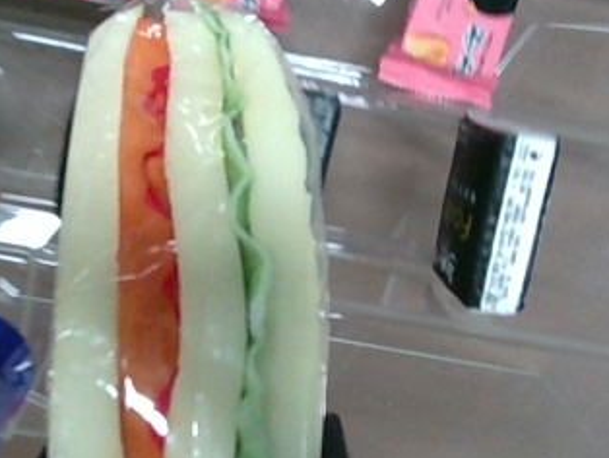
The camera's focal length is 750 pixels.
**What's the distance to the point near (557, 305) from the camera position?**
0.472 meters.

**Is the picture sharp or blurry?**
Somewhat blurry and grainy

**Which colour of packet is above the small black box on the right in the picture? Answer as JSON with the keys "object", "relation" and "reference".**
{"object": "pink packet", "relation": "above", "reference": "small black box"}

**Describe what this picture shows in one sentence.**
A wrapped sandwich with orange, red and green filling is seen close up, with a small black box and pink packets behind it among clear plastic dividers on a brownish surface.

